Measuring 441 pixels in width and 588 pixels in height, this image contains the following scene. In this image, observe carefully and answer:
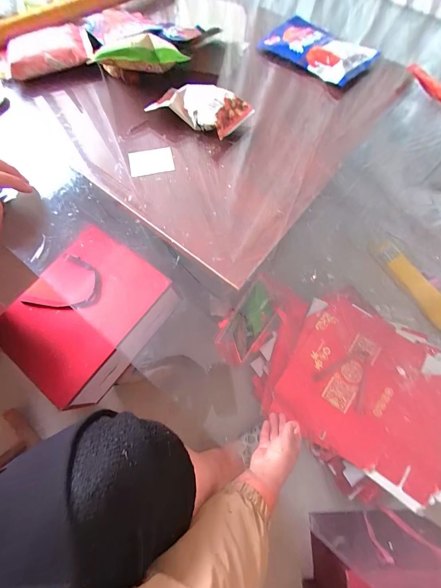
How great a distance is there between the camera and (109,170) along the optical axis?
2.108 ft

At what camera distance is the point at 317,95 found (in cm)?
64.5

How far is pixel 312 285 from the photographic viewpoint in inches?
45.87

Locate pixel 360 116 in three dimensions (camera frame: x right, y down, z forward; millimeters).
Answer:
(378, -479, 648)

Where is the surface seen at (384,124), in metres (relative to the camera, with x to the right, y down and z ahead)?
(0.432, -0.444, 0.629)

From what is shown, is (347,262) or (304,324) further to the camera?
(347,262)

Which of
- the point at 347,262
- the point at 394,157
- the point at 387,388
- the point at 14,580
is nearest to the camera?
the point at 14,580

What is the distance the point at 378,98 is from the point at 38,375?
98.6 centimetres

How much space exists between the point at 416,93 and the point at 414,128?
0.244ft

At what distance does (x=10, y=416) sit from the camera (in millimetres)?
640

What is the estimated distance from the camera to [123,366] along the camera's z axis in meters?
0.517

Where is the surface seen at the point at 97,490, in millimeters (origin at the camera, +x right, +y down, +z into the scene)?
(-103, 165, 201)

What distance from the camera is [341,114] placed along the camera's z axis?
2.191 feet

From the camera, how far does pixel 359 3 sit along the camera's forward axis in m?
0.512

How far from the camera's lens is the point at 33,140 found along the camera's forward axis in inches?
20.36

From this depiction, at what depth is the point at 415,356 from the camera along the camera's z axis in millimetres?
595

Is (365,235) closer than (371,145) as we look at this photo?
No

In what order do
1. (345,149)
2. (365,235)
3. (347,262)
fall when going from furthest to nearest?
(347,262), (365,235), (345,149)

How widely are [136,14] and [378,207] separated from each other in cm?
79.8

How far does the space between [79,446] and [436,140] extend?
0.910 meters

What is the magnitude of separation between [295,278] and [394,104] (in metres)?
0.722

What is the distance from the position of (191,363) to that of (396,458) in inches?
19.87

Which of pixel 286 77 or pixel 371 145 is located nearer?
pixel 286 77
